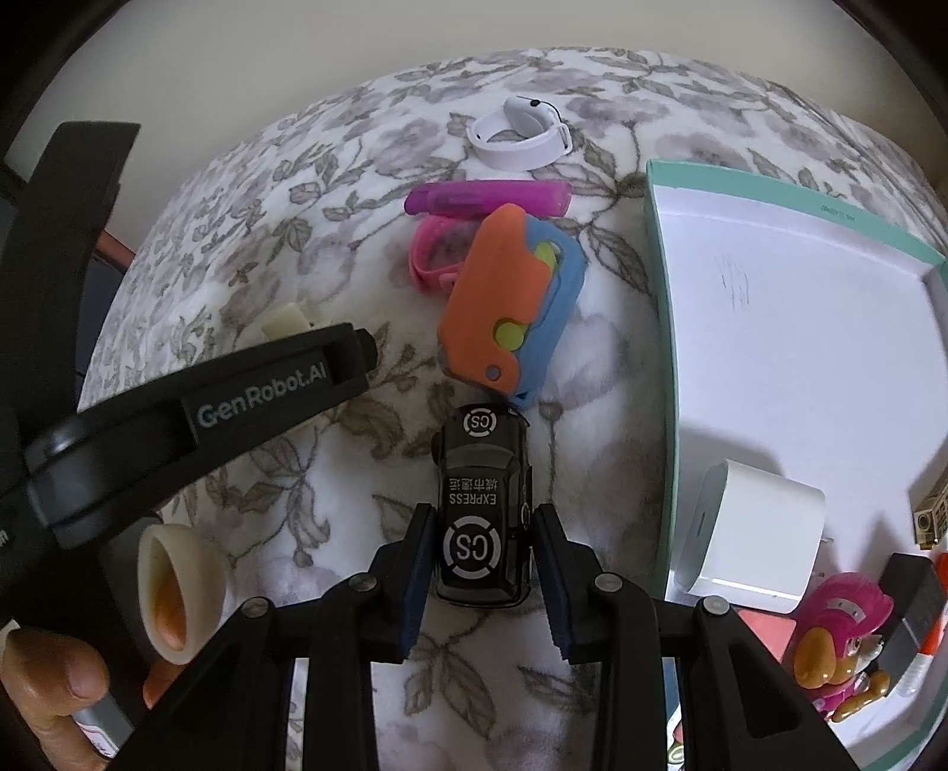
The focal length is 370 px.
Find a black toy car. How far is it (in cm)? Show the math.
Pixel: (479, 451)
Endpoints: (439, 507), (532, 504)
Apparent size = sqrt((532 - 439)^2 + (507 - 504)^2) = 93 px
Physical size ≈ 2.9 cm
Distance = focal length * physical size / apparent size = 370 * 2.9 / 93 = 11.5 cm
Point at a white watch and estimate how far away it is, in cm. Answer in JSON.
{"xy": [534, 118], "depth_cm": 15.4}
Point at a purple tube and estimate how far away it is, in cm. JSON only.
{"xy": [475, 196], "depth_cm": 14.2}
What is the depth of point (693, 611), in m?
0.07
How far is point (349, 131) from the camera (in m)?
0.25
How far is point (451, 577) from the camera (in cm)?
10.2
